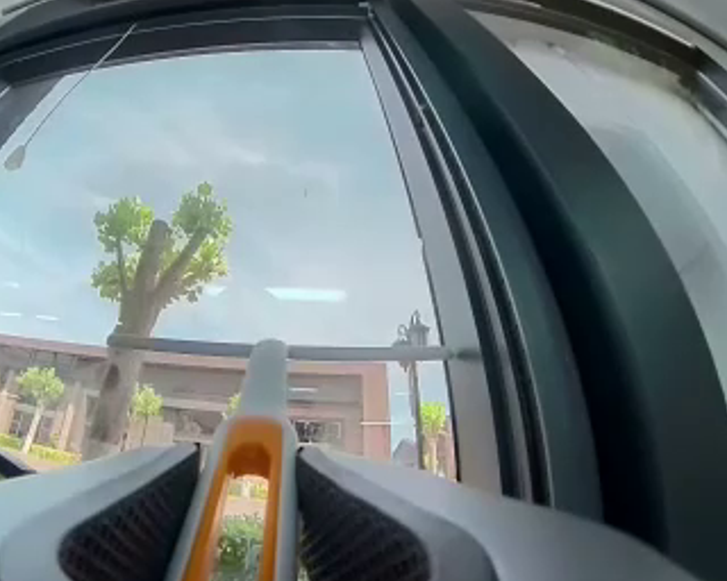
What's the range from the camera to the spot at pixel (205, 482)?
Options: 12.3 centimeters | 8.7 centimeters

8.7 centimeters

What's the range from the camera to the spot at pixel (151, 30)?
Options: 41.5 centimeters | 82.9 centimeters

41.5 centimeters

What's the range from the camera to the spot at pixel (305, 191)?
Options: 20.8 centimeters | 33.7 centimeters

33.7 centimeters

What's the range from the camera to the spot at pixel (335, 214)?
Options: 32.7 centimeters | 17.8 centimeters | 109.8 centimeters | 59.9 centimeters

32.7 centimeters

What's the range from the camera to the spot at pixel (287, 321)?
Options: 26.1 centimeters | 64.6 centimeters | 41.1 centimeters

26.1 centimeters

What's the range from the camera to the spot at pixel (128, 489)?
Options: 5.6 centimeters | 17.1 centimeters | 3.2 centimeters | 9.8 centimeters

5.6 centimeters

